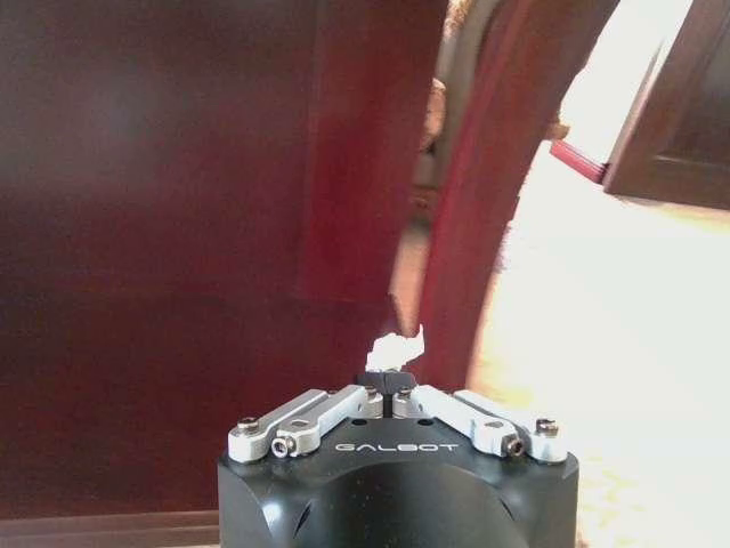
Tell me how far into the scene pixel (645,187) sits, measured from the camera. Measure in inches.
70.6
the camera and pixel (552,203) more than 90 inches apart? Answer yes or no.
no
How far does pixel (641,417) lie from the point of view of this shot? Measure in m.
0.818
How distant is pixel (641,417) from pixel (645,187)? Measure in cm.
131.9
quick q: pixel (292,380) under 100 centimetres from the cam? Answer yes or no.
yes
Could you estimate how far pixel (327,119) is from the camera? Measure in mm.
708
